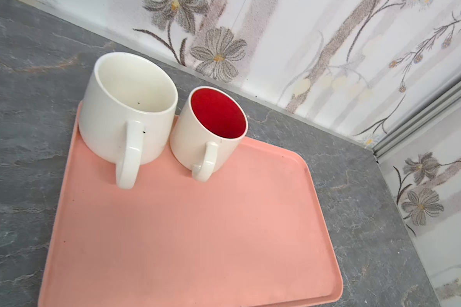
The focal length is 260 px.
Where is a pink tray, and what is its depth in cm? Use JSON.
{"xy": [177, 251], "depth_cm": 30.0}
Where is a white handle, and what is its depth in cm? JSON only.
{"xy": [128, 166], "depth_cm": 25.7}
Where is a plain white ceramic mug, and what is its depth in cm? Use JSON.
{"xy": [128, 109], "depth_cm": 24.8}
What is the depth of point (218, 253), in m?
0.330
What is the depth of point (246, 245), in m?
0.359
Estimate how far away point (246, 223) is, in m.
0.378
